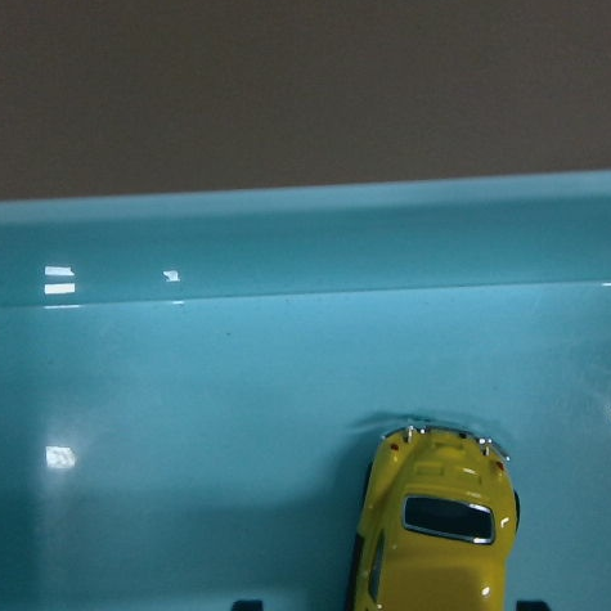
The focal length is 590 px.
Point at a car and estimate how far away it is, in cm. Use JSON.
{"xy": [436, 528], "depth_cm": 16.9}
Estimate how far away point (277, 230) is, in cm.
12.7
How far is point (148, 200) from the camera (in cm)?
11.3
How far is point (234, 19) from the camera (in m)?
0.217
